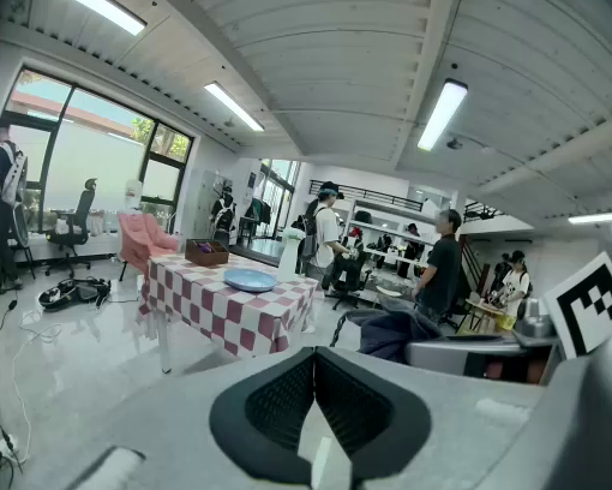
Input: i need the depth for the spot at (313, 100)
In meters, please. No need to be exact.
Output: 2.2 m
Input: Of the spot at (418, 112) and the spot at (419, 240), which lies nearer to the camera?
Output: The spot at (418, 112)
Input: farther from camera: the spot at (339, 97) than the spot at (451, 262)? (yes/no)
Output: Yes
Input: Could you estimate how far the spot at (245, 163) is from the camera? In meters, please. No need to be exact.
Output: 4.7 m
